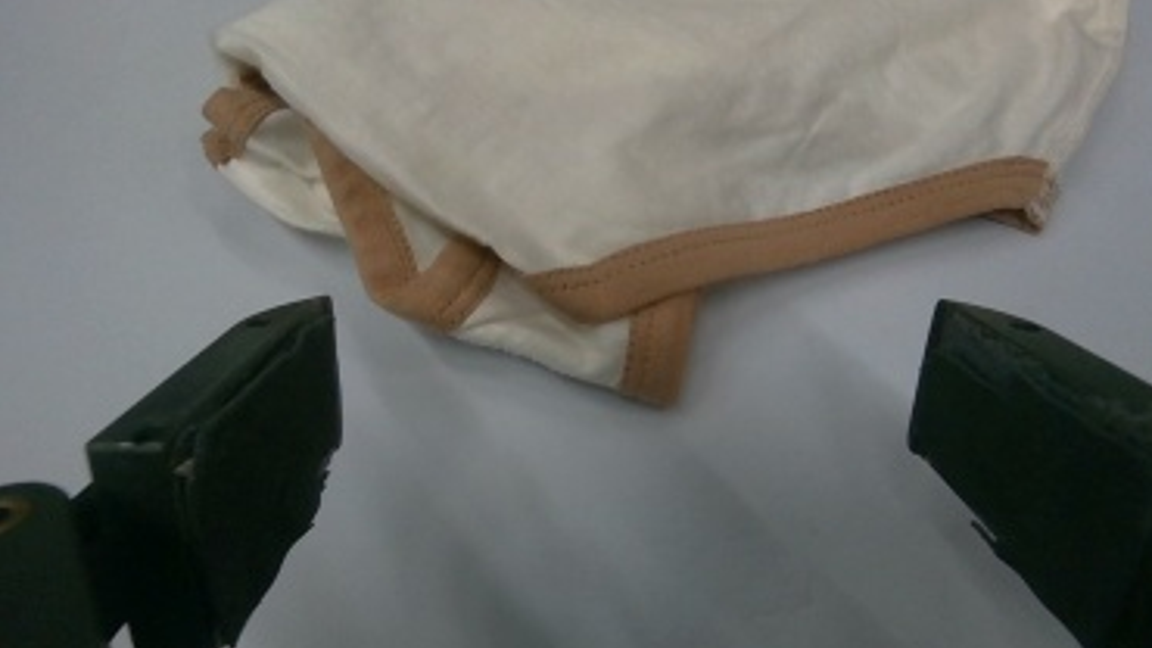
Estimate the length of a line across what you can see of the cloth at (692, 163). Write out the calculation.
Real span ≈ 20.3 cm
Opposite edges: (216, 163), (1063, 163)
Span in the image = 1063 - 216 = 847 px
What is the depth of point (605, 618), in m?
0.112
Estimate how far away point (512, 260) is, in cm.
13.1
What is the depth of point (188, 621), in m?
0.063
